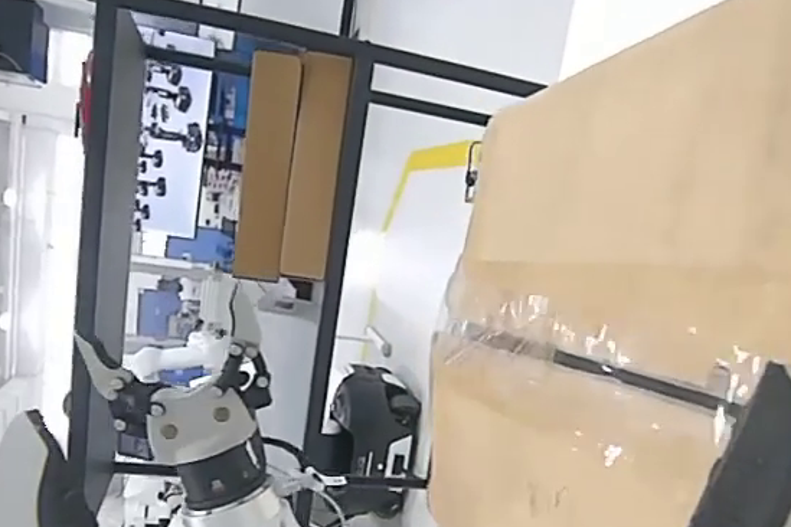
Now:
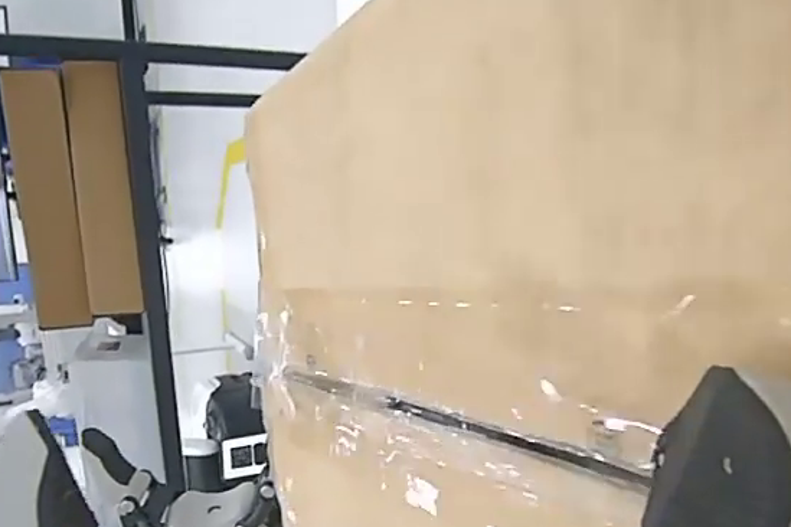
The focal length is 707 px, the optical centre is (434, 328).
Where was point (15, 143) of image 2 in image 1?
[252, 115]
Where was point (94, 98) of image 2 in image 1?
[326, 88]
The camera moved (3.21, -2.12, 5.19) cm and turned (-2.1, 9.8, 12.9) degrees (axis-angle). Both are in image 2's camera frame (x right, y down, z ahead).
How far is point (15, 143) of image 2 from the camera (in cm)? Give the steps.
Match in image 1: (252, 115)
Lens distortion: too large to triangulate
Depth by eye ≈ 75.9 cm
